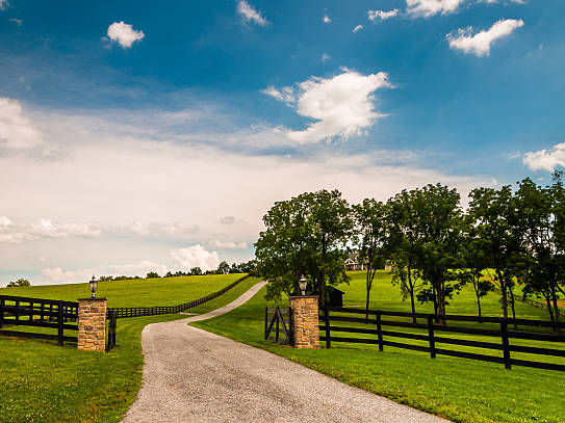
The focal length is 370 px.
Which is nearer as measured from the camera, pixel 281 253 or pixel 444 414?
pixel 444 414

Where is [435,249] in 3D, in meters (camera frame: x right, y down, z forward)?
(15.15, 3.84, 37.58)

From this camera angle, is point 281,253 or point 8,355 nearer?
point 8,355

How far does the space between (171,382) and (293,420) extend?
14.7ft

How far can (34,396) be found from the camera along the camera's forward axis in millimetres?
7837

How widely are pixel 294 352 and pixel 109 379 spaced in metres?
6.66

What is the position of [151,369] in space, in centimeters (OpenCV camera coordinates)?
(-422, 508, 1180)

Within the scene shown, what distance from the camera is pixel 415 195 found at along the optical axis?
42926 mm

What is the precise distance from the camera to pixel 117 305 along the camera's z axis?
195 feet

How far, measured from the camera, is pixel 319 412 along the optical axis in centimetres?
736

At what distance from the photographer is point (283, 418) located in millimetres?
6988

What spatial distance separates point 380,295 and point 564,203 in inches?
1332

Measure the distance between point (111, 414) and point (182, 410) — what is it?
1.36 metres

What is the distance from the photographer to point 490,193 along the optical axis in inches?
1587

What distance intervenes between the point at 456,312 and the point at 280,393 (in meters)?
49.1

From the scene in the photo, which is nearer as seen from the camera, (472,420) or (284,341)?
(472,420)

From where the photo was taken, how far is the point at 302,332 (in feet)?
50.8

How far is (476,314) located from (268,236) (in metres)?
29.7

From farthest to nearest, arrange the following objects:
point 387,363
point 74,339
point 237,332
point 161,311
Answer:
point 161,311, point 237,332, point 74,339, point 387,363

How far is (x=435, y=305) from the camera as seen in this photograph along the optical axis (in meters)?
40.1

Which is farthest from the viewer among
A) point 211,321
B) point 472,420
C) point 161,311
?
point 161,311

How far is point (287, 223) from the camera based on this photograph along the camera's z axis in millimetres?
46307

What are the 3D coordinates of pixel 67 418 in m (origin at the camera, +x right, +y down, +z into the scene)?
(-4.11, 3.95, 6.94)
